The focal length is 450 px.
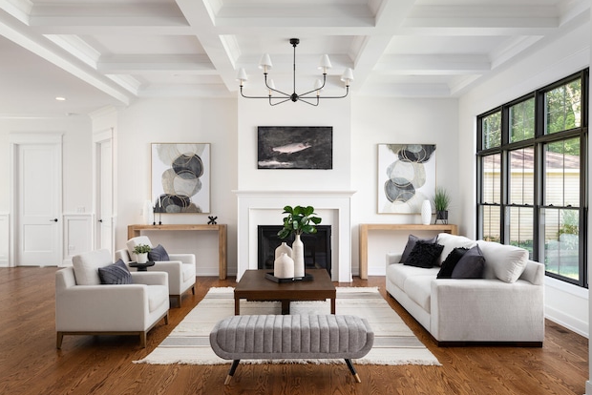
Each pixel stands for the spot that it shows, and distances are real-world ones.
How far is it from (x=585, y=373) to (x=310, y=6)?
3684 mm

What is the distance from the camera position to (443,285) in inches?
146

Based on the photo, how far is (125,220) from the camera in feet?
23.4

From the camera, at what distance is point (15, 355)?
11.7ft

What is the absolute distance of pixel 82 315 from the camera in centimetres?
368

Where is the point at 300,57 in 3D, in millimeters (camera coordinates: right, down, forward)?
(54, -1749, 5611)

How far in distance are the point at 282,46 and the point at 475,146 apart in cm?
326

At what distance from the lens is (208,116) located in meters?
7.09

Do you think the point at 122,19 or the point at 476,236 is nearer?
the point at 122,19

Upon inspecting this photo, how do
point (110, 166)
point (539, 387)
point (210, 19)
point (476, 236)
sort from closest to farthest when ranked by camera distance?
point (539, 387), point (210, 19), point (476, 236), point (110, 166)

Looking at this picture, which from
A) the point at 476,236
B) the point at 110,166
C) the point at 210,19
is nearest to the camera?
the point at 210,19

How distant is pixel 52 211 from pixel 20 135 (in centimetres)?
149

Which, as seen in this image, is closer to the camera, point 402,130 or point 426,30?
point 426,30

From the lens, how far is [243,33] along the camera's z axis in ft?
14.0

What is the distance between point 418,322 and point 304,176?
302 cm

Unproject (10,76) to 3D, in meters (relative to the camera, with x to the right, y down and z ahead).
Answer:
(-3.50, -1.48, 5.52)

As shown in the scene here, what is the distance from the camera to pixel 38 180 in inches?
322

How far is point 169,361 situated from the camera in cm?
337

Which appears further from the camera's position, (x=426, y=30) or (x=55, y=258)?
(x=55, y=258)

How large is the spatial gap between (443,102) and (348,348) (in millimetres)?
5274

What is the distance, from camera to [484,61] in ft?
18.3

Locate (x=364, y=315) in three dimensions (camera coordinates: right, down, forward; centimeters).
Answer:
(71, 123, 467)

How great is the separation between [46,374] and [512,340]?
11.8 feet
